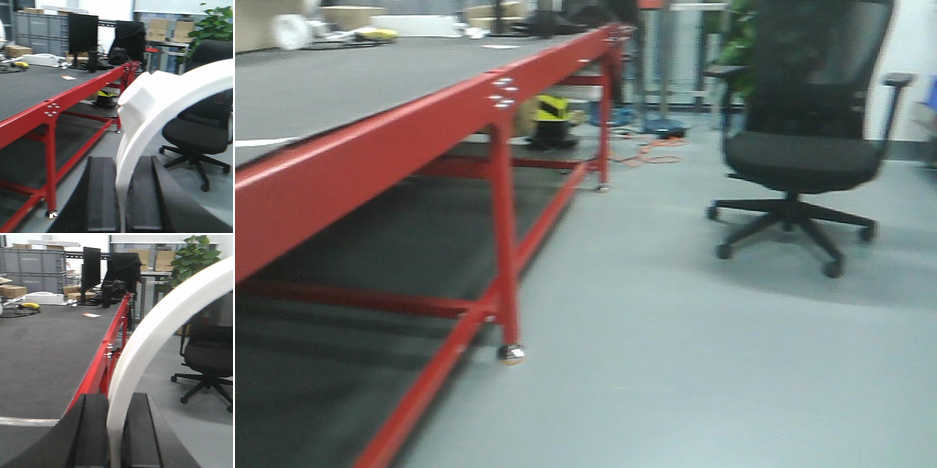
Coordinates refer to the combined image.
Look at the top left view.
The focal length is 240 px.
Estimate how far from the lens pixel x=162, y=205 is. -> 0.077 m.
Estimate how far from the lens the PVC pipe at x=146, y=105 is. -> 0.097 m.
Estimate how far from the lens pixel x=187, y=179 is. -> 2.015 m.
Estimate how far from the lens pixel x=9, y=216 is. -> 1.564 m.
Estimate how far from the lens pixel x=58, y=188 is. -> 1.838 m.
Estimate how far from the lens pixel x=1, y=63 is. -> 2.149 m.
